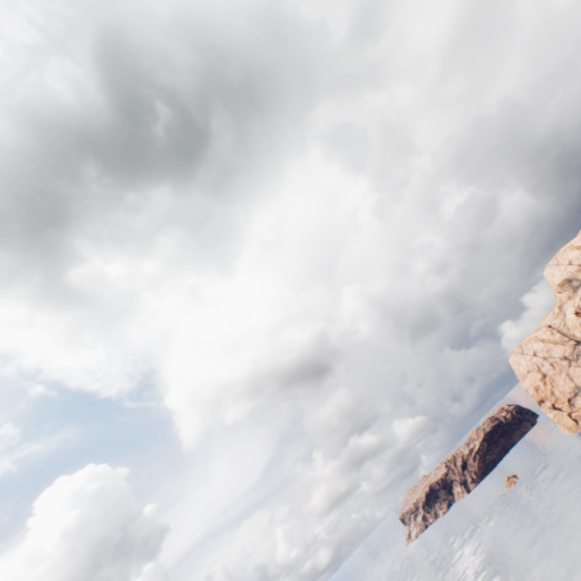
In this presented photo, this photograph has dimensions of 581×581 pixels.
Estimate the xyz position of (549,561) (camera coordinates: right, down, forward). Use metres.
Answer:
(51.05, 53.37, 57.22)

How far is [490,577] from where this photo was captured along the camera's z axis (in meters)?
69.7

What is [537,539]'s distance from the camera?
66125mm

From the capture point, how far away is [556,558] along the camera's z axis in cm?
5638

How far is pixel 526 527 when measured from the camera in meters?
74.3

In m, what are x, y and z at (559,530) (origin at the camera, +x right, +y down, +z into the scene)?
(57.71, 51.48, 62.28)

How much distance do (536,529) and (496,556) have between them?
13751 mm

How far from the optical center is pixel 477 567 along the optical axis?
78375mm

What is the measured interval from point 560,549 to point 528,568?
847cm

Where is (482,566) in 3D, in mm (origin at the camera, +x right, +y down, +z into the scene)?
(50727, 73032, 76750)

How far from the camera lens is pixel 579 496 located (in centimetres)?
6619

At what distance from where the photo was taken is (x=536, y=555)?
62.0m

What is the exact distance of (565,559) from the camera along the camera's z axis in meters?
54.2

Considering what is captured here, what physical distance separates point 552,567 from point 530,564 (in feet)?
26.3

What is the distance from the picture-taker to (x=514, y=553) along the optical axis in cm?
6956

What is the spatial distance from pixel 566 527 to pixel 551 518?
28.8 feet
